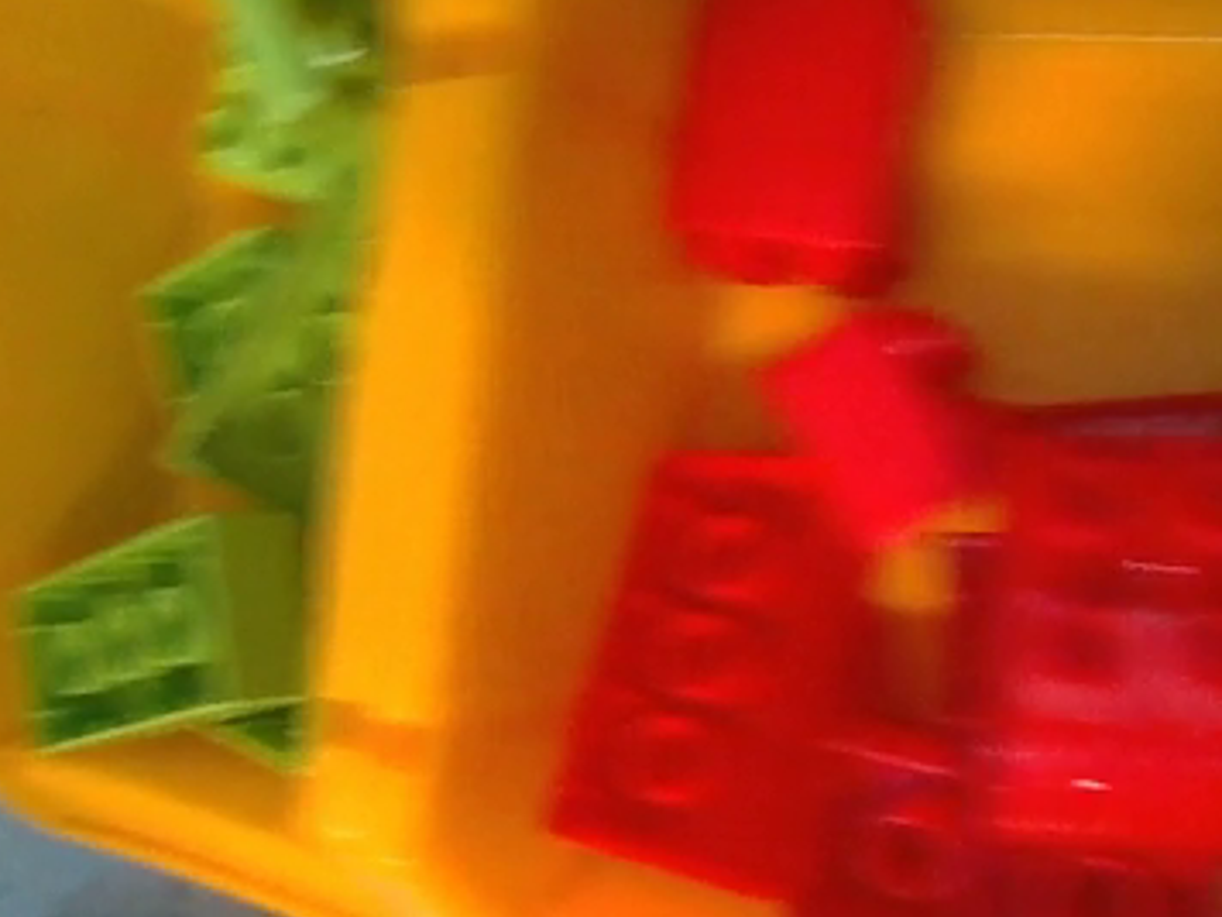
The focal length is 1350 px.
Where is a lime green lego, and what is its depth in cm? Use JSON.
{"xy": [173, 626], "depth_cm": 22.7}
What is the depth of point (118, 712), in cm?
24.0
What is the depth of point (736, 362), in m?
0.230
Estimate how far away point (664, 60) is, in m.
0.195
